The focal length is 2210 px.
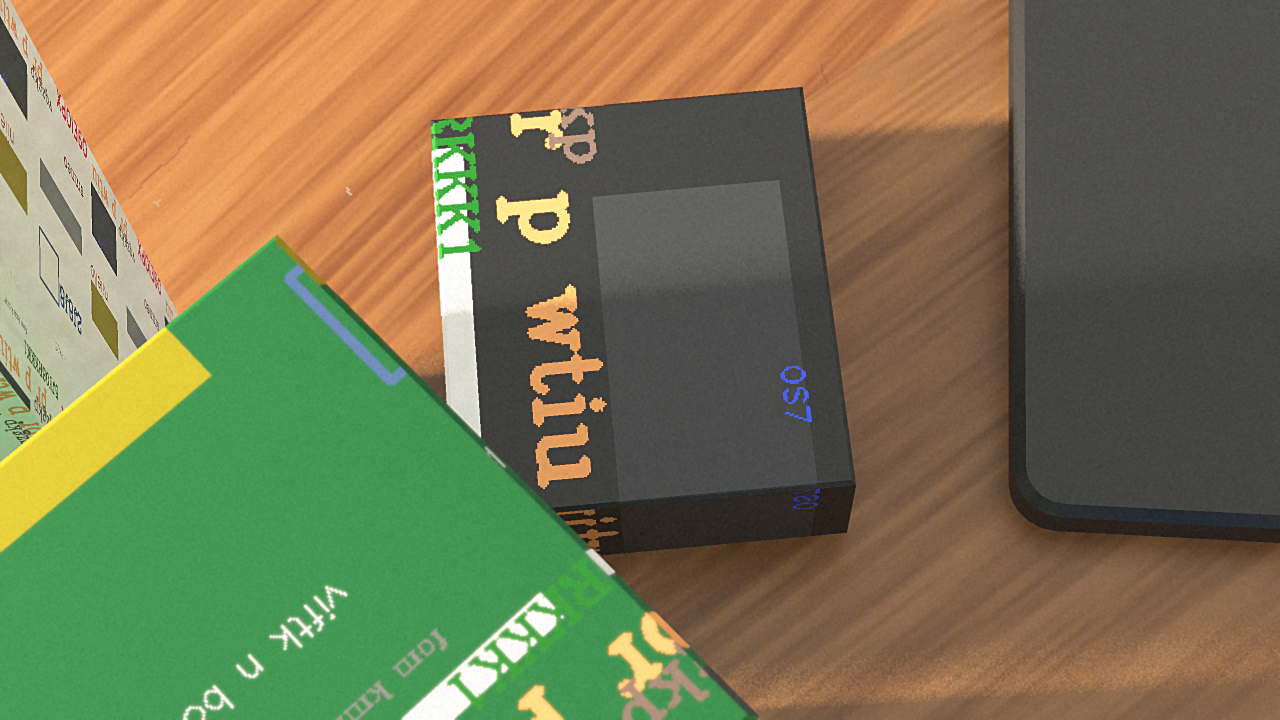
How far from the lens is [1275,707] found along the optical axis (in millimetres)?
407

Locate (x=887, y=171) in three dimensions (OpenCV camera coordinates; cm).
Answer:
(5.1, -3.9, 45.2)

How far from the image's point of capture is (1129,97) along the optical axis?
17.45 inches

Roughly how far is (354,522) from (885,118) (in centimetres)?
27.0

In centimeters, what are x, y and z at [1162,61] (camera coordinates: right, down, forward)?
(10.5, -6.0, 44.6)

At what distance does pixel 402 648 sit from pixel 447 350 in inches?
8.21

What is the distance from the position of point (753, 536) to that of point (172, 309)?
0.379 feet

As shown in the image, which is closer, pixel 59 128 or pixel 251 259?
pixel 251 259

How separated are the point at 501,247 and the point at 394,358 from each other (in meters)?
0.204

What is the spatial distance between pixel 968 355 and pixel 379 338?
0.239m

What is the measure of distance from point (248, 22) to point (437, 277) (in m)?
0.074

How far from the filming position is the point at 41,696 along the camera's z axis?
0.200 meters

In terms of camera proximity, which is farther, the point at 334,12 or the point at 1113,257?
the point at 334,12

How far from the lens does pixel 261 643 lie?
0.662 ft

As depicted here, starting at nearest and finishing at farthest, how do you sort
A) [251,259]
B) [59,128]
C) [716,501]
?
[251,259]
[59,128]
[716,501]

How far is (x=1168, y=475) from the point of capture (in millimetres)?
412

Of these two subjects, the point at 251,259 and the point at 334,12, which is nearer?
the point at 251,259

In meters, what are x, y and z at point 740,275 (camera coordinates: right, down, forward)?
(0.019, -0.016, 0.412)

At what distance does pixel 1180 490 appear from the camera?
41.1 cm

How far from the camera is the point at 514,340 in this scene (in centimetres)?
40.8

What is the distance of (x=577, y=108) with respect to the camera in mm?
427

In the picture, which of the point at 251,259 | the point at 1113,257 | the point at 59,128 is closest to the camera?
the point at 251,259

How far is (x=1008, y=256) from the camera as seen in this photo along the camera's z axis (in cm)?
44.1
